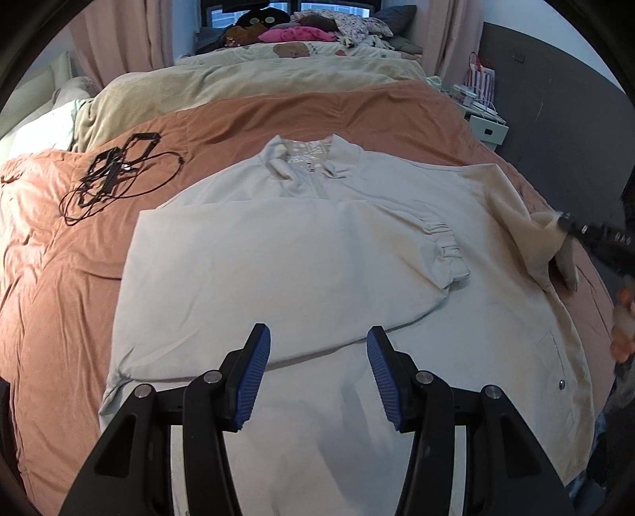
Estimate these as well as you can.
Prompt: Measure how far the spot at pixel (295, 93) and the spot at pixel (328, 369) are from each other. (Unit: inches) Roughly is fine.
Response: About 25 in apart.

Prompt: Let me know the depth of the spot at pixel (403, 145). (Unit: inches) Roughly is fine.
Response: The depth is 20 in.

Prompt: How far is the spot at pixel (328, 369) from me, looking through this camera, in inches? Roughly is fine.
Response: 9 in.

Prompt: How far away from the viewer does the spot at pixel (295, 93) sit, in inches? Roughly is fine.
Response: The depth is 21 in.

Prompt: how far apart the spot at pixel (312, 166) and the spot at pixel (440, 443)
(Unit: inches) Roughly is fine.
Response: My estimate is 18 in.

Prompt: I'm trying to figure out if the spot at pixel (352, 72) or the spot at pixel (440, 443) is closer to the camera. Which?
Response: That would be the spot at pixel (440, 443).

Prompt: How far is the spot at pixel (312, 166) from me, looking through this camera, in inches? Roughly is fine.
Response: Its depth is about 17 in.

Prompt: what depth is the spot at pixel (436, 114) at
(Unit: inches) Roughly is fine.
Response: Roughly 22 in.

